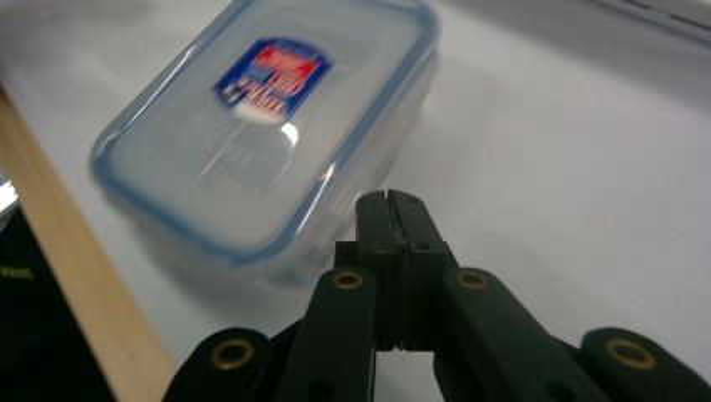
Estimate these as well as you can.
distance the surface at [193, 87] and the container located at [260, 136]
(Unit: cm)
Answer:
3.8
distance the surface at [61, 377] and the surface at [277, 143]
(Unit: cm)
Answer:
16.7
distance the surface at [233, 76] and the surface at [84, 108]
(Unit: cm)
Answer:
13.9
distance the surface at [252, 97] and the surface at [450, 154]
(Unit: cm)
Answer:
9.0
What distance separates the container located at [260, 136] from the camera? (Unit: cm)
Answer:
12.9
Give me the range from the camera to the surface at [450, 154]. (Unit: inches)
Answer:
6.6
